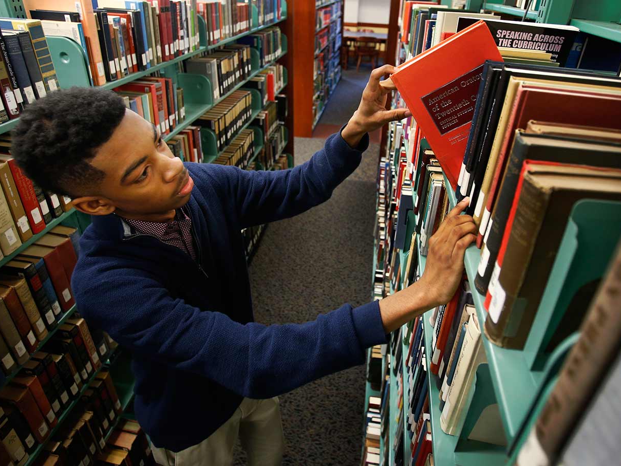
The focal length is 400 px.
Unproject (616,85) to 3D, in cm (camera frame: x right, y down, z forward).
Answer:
(48, -23, 62)

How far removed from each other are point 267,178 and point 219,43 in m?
1.73

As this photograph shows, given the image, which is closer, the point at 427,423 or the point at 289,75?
the point at 427,423

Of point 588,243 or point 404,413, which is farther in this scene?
point 404,413

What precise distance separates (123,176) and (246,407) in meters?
0.97

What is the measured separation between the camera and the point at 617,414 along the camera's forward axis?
29cm

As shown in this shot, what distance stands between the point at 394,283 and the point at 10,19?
6.05 ft

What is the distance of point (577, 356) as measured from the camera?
1.07 feet

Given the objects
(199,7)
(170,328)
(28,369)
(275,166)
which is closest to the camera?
(170,328)

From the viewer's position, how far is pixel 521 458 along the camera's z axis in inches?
16.7

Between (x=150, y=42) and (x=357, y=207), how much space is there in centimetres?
276

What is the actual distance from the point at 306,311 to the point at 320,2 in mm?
4968

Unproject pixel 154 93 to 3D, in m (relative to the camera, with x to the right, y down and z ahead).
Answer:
(-0.79, -0.71, 2.07)

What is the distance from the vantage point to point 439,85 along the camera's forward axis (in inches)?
33.5

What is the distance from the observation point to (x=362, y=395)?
2.39m

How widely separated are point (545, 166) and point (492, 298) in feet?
0.63

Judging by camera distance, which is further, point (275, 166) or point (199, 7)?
point (275, 166)

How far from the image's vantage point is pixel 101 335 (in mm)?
1829

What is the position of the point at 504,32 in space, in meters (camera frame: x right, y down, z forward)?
(0.43, -0.45, 0.88)

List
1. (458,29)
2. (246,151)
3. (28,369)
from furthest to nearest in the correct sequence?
(246,151), (28,369), (458,29)

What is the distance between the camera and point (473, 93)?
845 mm

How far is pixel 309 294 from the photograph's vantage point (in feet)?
10.2

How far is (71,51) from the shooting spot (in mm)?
1491
